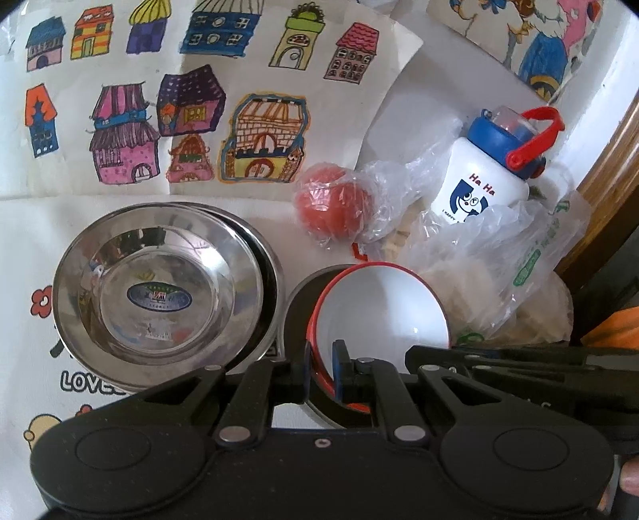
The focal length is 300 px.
Query: What's the depth of point (526, 474) in this frame? No need to be exact. Write numbers in words.
Result: four centimetres
Query: What's the depth of point (425, 221) in this frame? No need to be exact. Write numbers in words.
Result: twenty-seven centimetres
Query: What's the depth of point (567, 270) in this frame? No need to be exact. Write numbers in words.
Result: thirty-seven centimetres
Query: What's the depth of point (242, 148) in this frame? No need to be exact. Write numbers in words.
Result: twenty-six centimetres
Query: What's the depth of point (183, 191) in this frame? No need to be exact. Write numbers in words.
Result: twenty-eight centimetres
Query: What's the depth of point (474, 147) in this frame? No need to be exact. Write numbers in words.
Result: twenty-six centimetres
Query: How far is point (567, 270) from point (295, 54)? No need to be exact. Write numbers in words.
Result: forty-nine centimetres
